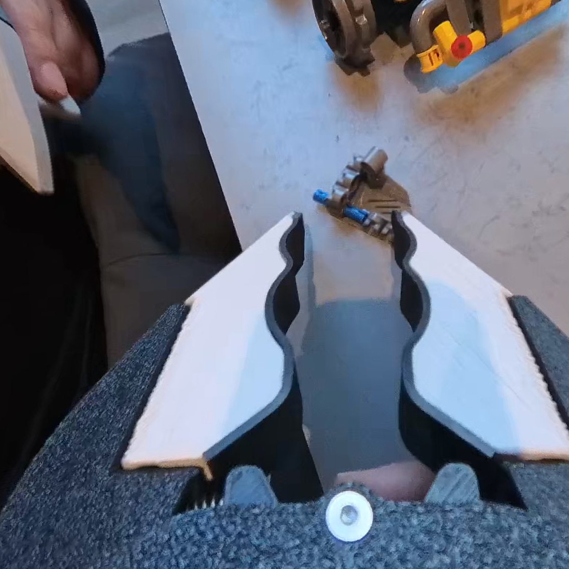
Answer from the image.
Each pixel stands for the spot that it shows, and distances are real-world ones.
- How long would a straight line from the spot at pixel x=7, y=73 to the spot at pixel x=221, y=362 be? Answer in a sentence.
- A straight line from the spot at pixel x=7, y=73 to the spot at pixel x=221, y=362 would be 14.3 centimetres long.
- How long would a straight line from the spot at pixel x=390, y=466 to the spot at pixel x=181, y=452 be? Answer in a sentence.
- A straight line from the spot at pixel x=390, y=466 to the spot at pixel x=181, y=452 would be 9.1 centimetres long.
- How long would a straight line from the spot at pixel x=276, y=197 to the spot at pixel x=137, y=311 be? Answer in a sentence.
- A straight line from the spot at pixel x=276, y=197 to the spot at pixel x=137, y=311 would be 13.3 centimetres long.
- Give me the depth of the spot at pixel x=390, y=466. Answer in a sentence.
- From where the picture was taken, the spot at pixel x=390, y=466 is about 13.4 centimetres away.
